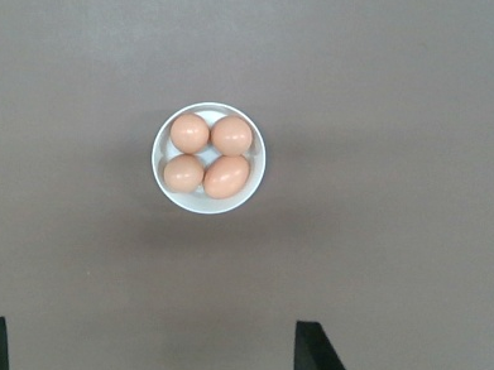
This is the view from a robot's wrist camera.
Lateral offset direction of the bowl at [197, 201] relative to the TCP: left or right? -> Right.
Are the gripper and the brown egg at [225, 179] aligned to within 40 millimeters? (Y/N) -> N.
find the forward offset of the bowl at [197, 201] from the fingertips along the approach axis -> Around 368 millimeters.
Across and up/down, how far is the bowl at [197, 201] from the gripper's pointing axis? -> Right 25 millimeters, down 35 millimeters.
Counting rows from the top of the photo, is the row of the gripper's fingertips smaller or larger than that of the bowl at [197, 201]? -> Larger.
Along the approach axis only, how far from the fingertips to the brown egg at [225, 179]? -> Around 346 millimeters.
